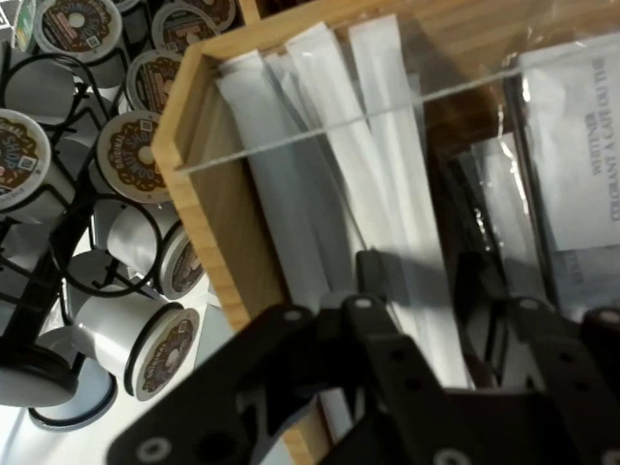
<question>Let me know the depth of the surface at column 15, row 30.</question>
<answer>0.340m.</answer>
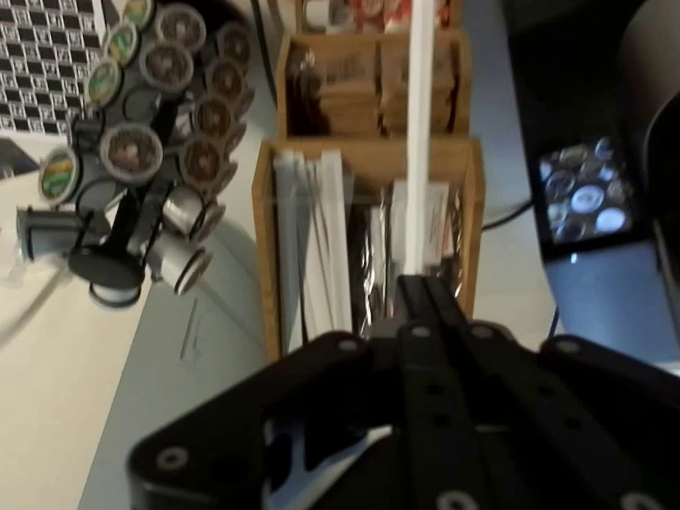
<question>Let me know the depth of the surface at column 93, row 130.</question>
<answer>0.462m.</answer>
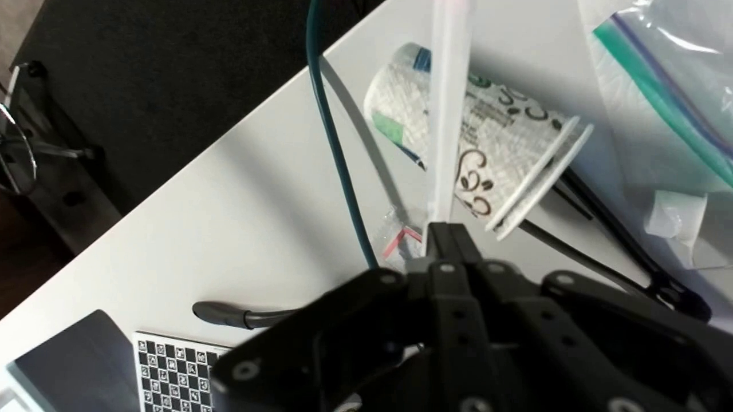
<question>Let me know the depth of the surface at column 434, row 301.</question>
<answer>0.104m.</answer>
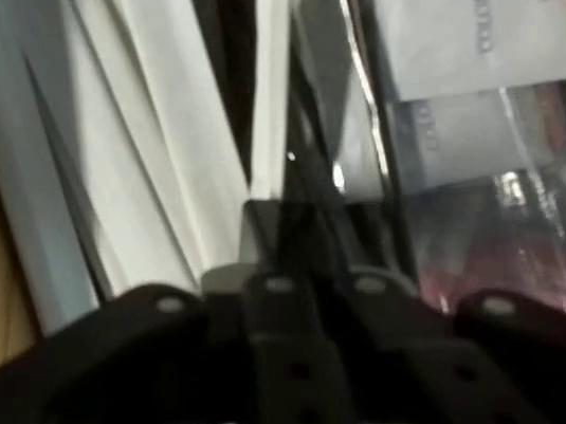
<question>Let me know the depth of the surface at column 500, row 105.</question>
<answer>0.174m.</answer>
